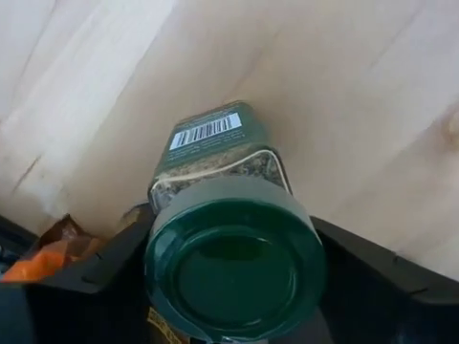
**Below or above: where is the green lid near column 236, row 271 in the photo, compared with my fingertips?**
below

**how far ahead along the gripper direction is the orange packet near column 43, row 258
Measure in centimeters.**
around 3.8 centimeters

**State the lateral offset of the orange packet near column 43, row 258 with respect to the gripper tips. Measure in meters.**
left by 0.088 meters

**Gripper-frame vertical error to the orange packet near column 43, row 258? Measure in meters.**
down by 0.039 meters

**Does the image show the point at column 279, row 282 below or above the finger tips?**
below

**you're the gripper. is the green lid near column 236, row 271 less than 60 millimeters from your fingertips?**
yes

